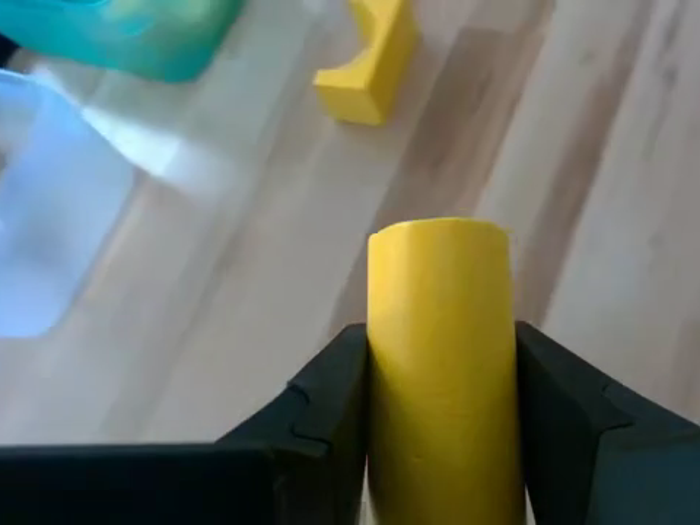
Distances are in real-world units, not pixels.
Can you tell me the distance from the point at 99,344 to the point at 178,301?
48 mm

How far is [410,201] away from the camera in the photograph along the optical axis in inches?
8.57

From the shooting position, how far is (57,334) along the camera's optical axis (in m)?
0.26

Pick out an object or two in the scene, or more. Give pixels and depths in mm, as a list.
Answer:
- yellow arch block (366,61): 218 mm
- yellow cylinder (442,350): 81 mm

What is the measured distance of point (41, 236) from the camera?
24.0cm

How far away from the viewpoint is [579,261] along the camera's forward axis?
18.4 cm

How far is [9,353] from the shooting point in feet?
0.88

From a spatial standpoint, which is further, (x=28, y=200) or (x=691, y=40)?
(x=28, y=200)

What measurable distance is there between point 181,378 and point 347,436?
0.577 ft

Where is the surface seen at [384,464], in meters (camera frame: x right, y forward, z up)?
(0.006, 0.084, -0.036)

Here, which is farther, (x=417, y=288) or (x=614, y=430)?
(x=417, y=288)

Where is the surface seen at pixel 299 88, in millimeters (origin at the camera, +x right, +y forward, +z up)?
(-27, 261, 95)

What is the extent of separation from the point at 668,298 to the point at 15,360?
31.6 cm

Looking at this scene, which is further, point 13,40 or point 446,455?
point 13,40

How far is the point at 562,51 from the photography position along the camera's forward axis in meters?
0.22

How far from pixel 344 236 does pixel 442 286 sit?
5.58 inches

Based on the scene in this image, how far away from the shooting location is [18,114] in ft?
1.09

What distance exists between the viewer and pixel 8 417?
0.836 ft
